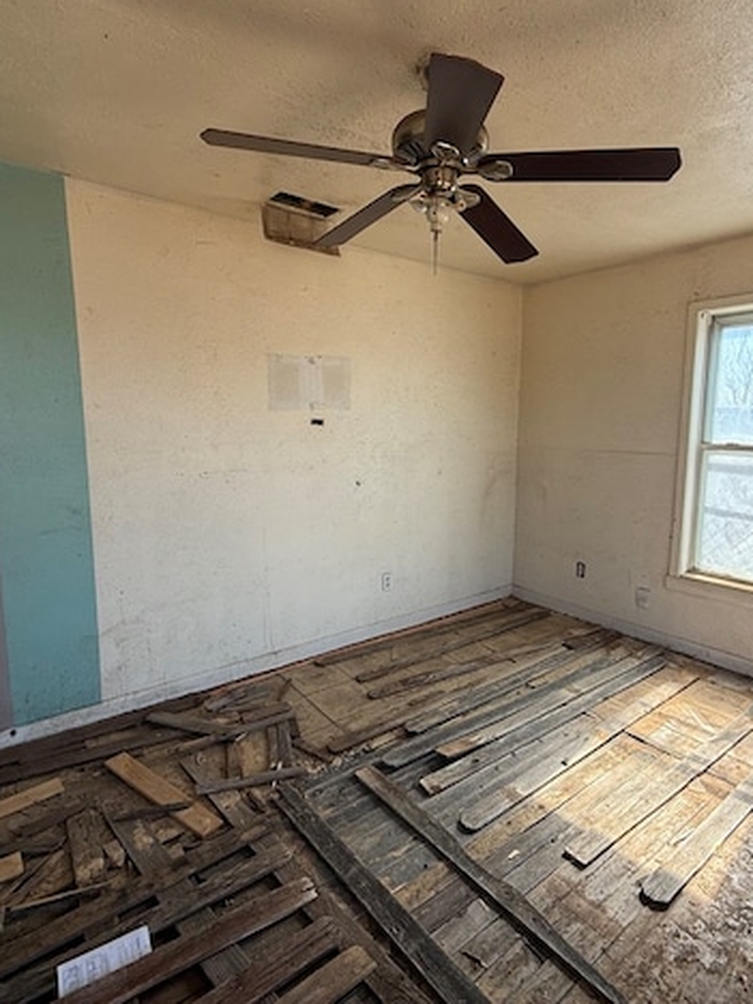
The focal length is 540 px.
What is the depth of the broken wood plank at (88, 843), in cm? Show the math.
Endpoints: (82, 811), (90, 884)
Real size ≈ 25.8 cm
Size in the image = √((90 − 82)² + (884 − 811)²) = 73 px
Distance = focal length × real size ÷ size in the image = 540 × 25.8 ÷ 73 = 190.8 cm
